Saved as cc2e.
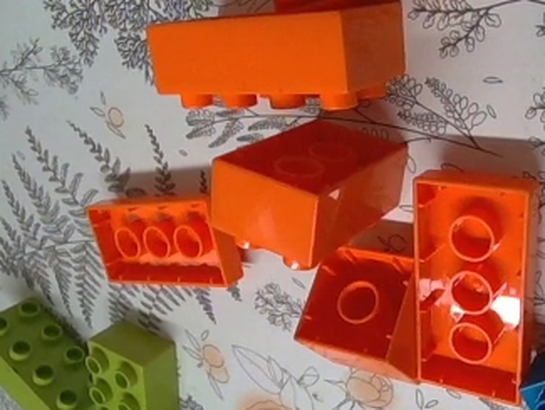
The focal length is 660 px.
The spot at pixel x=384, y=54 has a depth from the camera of 16.8 cm.
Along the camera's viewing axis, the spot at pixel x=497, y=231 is 16.5 cm out.
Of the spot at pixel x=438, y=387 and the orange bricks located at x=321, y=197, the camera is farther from the spot at pixel x=438, y=387.
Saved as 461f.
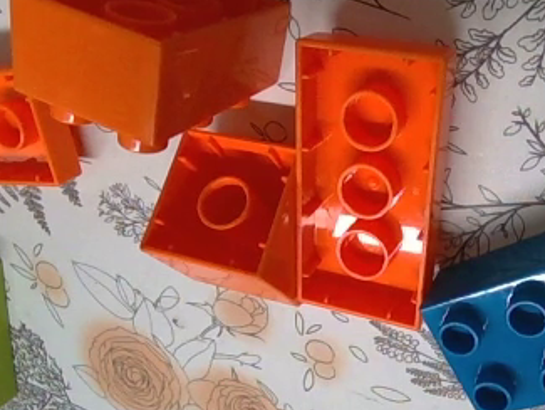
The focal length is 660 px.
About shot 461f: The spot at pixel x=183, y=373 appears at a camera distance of 21.6 cm.
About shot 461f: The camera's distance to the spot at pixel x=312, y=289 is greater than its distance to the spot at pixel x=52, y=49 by 3.9 cm.
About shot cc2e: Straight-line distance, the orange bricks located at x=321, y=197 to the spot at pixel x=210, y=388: 15.1 cm.
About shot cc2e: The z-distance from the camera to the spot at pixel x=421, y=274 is 18.0 cm.
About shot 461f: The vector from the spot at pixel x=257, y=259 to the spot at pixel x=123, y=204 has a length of 6.7 cm.
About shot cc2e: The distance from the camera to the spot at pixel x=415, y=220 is 17.4 cm.
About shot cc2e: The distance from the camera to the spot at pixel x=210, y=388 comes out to 27.5 cm.
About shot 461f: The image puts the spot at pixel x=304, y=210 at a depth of 15.1 cm.
